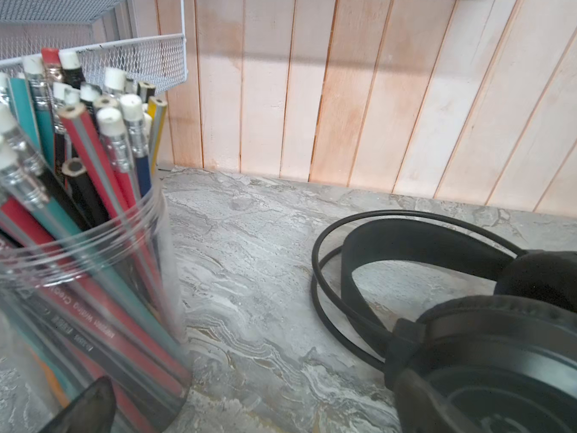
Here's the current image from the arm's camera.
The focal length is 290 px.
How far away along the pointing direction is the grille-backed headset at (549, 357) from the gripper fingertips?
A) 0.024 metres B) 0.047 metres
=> A
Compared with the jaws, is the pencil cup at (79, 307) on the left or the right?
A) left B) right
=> A
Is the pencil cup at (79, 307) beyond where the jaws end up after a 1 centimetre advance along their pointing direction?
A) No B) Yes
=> B
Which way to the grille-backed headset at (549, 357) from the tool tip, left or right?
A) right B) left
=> A
